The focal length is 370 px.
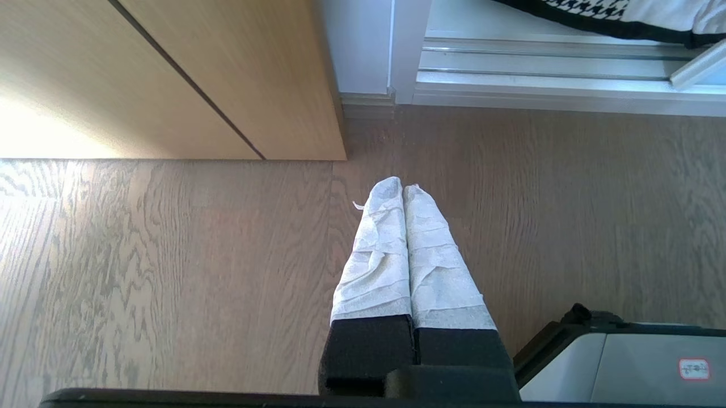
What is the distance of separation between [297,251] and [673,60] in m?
0.801

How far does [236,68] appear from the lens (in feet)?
1.349

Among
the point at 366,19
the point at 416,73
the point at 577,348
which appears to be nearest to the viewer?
the point at 577,348

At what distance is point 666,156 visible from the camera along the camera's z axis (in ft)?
2.441

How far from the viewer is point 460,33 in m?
0.720

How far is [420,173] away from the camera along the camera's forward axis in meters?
0.750

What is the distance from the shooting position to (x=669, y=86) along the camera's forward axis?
69.0 cm

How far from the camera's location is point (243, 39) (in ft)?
1.185

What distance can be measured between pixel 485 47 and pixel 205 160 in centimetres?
59.7

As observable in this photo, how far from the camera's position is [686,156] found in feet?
2.436

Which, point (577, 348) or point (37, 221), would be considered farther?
point (37, 221)

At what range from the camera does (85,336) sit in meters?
0.697

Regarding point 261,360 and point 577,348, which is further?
point 261,360

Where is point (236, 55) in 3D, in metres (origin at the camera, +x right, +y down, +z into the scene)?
(-0.132, -0.160, 0.387)

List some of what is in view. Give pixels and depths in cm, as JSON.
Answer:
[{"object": "door track", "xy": [539, 63], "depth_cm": 70.5}, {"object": "light wood cabinet", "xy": [169, 74], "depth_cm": 42.7}]

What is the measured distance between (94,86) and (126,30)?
0.152 metres

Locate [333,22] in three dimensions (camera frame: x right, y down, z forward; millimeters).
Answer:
(-40, -256, 510)

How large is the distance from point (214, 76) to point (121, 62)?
9.6 cm
